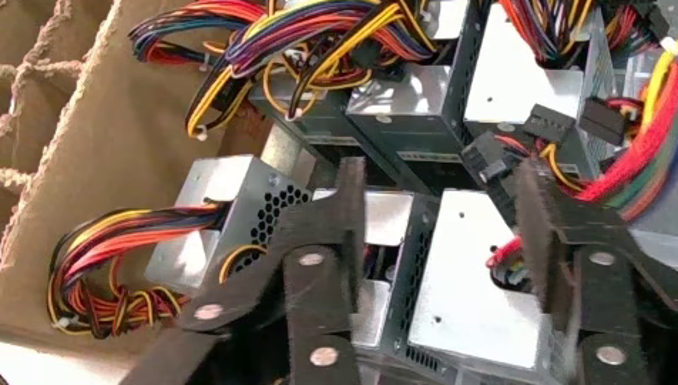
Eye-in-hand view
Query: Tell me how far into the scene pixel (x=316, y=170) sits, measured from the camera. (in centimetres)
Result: Roughly 51.4 centimetres.
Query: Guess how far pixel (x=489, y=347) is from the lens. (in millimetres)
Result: Looks like 299 millimetres.
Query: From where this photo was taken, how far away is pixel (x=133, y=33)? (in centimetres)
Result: It's 42.1 centimetres away.
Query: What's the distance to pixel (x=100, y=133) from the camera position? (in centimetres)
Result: Approximately 44.2 centimetres.
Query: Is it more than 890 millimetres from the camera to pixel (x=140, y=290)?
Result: No
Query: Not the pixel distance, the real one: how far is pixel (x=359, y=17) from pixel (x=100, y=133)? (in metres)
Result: Best guess: 0.223 metres.
